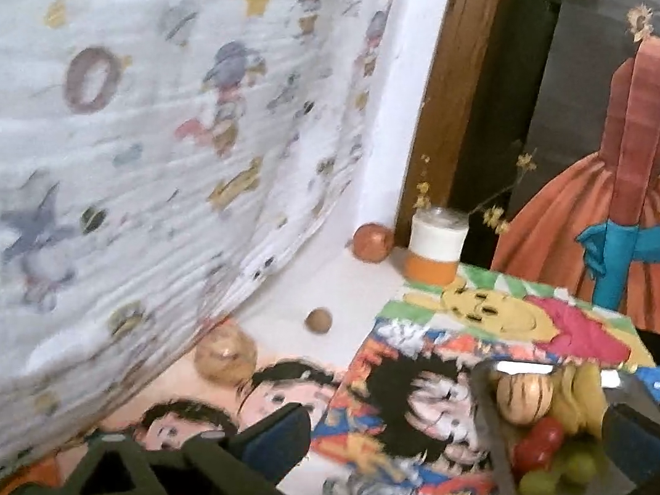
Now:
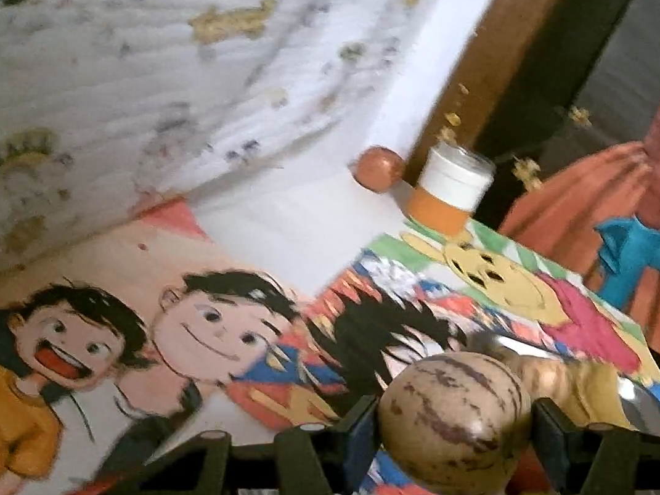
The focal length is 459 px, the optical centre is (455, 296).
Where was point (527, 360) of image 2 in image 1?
[514, 378]
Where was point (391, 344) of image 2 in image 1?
[413, 389]
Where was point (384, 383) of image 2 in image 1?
[415, 420]
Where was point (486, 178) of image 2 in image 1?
[464, 230]
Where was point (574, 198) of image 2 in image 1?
[549, 219]
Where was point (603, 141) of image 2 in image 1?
[564, 161]
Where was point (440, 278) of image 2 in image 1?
[443, 325]
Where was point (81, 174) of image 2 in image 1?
[163, 323]
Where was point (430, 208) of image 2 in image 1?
[423, 267]
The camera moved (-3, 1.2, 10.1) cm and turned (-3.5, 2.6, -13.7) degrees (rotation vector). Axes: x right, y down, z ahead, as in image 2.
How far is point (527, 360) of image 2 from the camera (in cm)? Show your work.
In image 1: (514, 378)
Lens distortion: small
With the camera's turn undone = (514, 378) rotated by (3.5, -2.6, 13.7) degrees = (475, 358)
Disparity in x = 475 - 527 = -52 px
Pixels from centre = 475 - 455 = 20 px
Depth = (focal length * move right - pixels from centre * move ahead) / disparity = (459 * (-3) - 20 * 10.1) / (-52) = (-1377 - 202) / (-52) = -1579 / (-52) = 30.4 cm
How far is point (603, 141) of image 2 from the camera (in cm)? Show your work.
In image 1: (564, 161)
Lens distortion: too large to triangulate
Estimated depth ~ 78.5 cm
